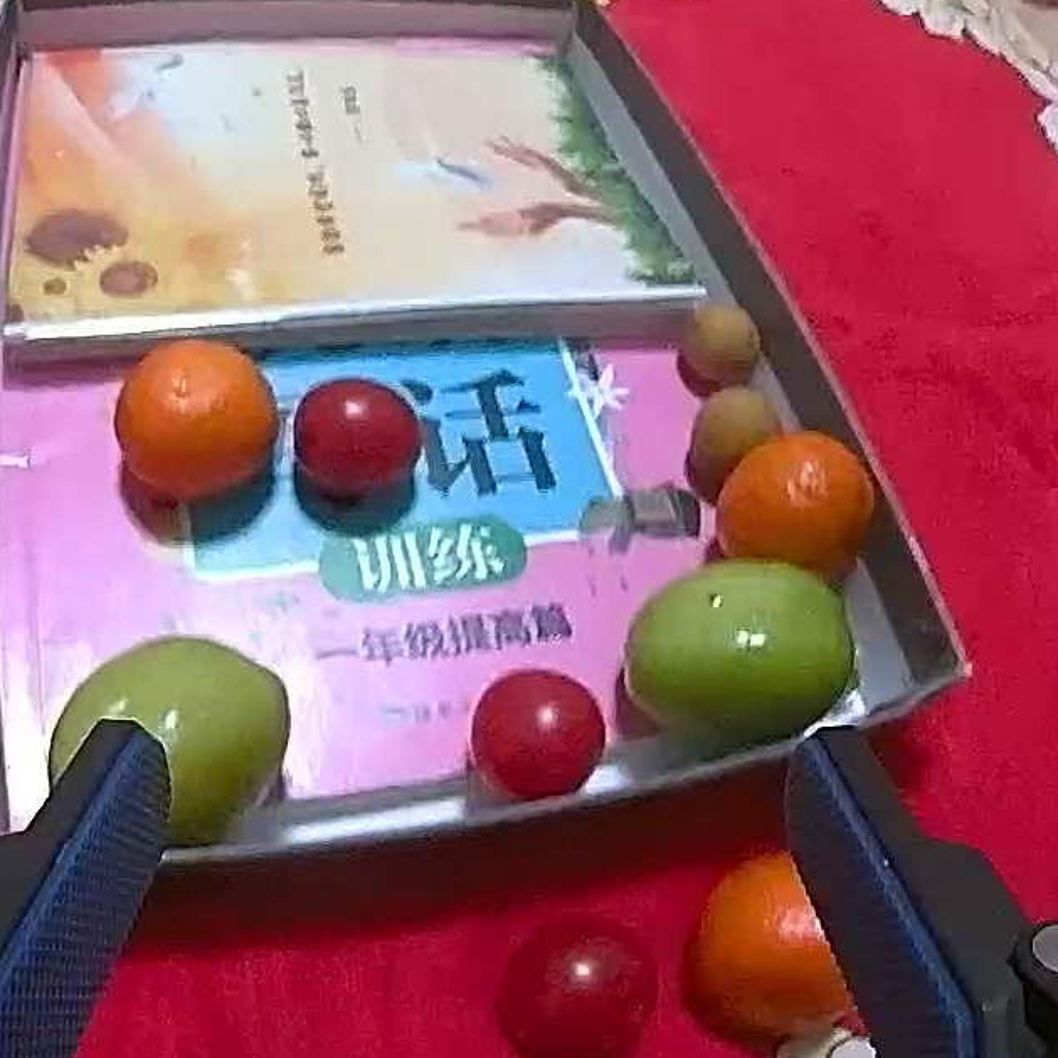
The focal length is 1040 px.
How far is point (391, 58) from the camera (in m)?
0.361
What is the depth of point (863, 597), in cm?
26.2
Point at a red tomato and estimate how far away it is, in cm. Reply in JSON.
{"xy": [540, 730], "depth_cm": 20.7}
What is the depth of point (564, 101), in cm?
36.9
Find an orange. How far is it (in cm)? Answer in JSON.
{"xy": [194, 412], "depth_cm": 22.9}
